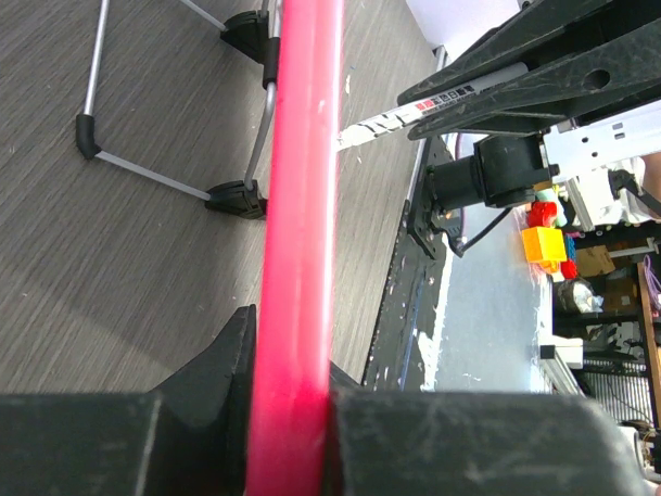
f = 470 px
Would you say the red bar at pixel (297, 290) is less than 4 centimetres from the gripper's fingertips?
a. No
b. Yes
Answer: a.
